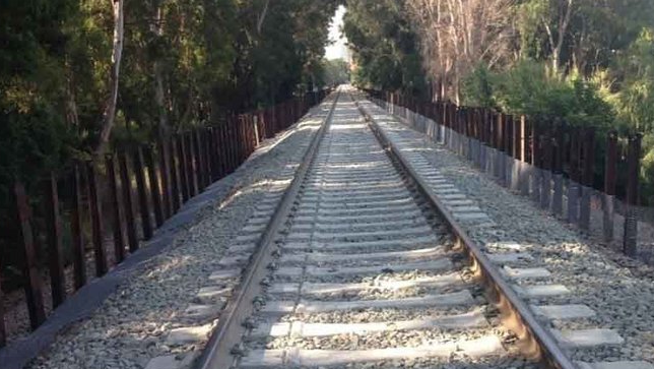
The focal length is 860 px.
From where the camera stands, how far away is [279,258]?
9.32 metres

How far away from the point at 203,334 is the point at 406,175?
35.0ft

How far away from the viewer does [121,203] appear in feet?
38.9

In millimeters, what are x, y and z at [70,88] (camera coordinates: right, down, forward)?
(-6817, -2545, 23283)

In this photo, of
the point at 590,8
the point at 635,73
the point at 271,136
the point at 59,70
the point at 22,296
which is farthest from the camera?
the point at 590,8

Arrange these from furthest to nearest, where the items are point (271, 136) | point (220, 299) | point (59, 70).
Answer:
point (271, 136), point (59, 70), point (220, 299)

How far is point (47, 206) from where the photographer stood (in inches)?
378

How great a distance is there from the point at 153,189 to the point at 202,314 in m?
7.34

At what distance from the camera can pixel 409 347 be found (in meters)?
6.12

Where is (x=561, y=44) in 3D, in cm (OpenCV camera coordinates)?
(1419, -850, 5164)

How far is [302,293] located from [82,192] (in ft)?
33.8

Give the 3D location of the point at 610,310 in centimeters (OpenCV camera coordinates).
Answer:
(230, 102, 691)

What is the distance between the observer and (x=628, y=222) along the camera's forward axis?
10.2 meters

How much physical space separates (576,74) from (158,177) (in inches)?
710

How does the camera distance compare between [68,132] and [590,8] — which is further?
[590,8]

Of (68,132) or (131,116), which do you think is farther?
(131,116)

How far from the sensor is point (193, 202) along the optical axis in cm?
1702

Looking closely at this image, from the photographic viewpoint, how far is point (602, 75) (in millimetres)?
34452

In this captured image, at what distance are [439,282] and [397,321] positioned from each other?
133cm

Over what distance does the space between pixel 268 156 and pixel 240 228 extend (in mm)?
14441

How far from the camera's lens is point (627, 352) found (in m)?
5.78

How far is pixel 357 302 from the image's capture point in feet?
24.3

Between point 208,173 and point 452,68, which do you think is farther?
point 452,68
